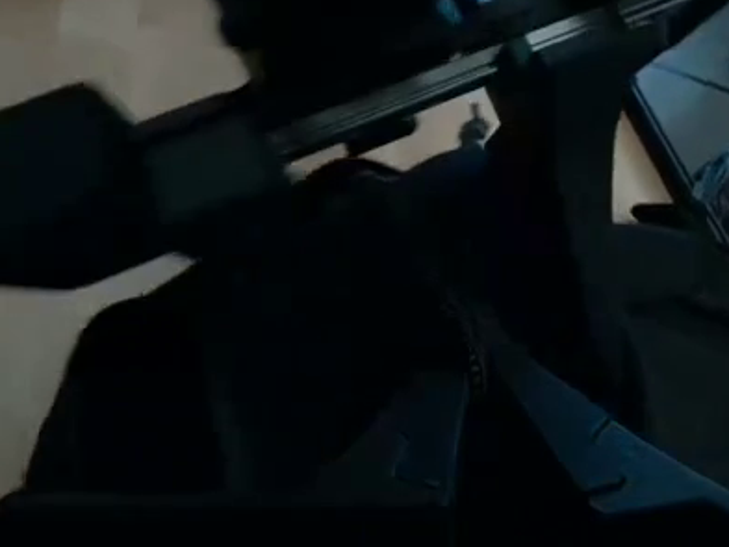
Measured from the camera, pixel (462, 427) is 73mm away.
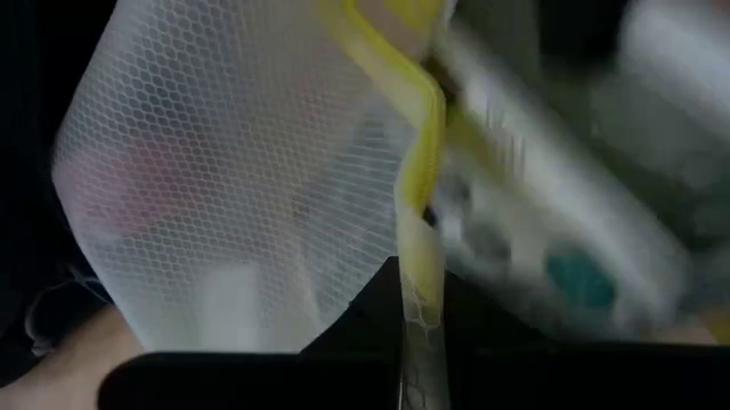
Measured from the camera, pixel (264, 83) is 170mm away.
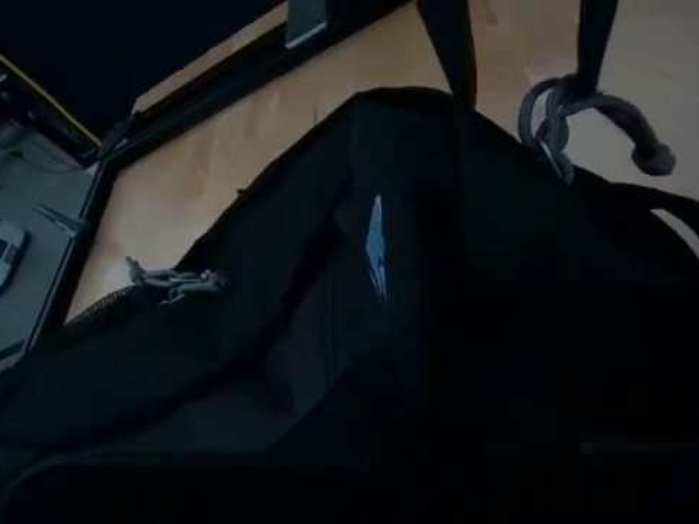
Measured from the camera, pixel (616, 56) is 296mm away.
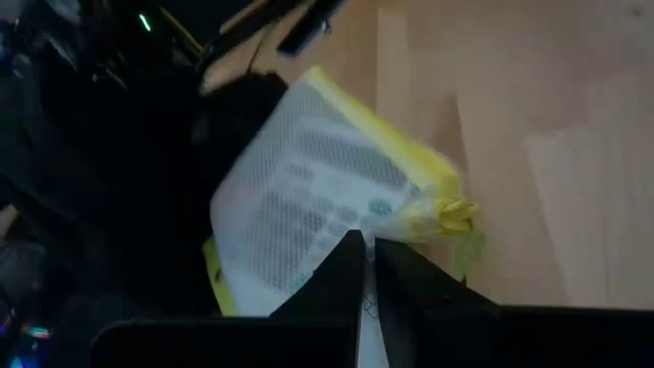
Measured from the camera, pixel (473, 282) is 233mm away.
